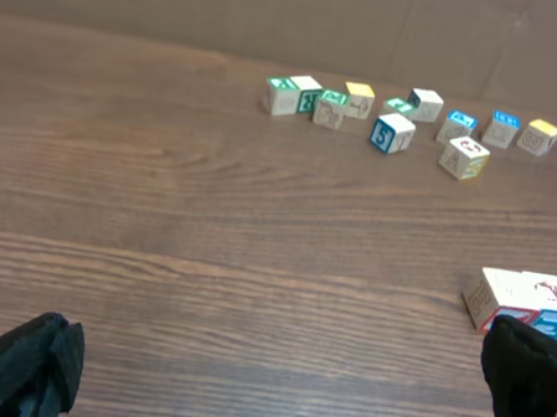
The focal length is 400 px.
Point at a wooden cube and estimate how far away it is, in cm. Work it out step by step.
Location: (541, 135)
Endpoints: (531, 151), (547, 123)
Size in the image = √((547 − 531)² + (151 − 123)²) = 32 px
True size ≈ 3.7 cm
Distance from the camera = focal length × true size / size in the image = 400 × 3.7 / 32 = 46.2 cm
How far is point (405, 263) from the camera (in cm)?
30.8
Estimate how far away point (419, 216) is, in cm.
35.7
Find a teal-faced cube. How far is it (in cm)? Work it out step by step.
Location: (331, 102)
Endpoints: (326, 125), (335, 90)
Size in the image = √((335 − 326)² + (125 − 90)²) = 36 px
True size ≈ 4.0 cm
Distance from the camera = focal length × true size / size in the image = 400 × 4.0 / 36 = 44.4 cm
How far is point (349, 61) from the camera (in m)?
0.576
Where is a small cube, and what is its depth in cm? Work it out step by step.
Location: (392, 132)
Endpoints: (384, 151), (400, 115)
Size in the image = √((400 − 384)² + (151 − 115)²) = 39 px
True size ≈ 4.2 cm
Distance from the camera = focal length × true size / size in the image = 400 × 4.2 / 39 = 43.1 cm
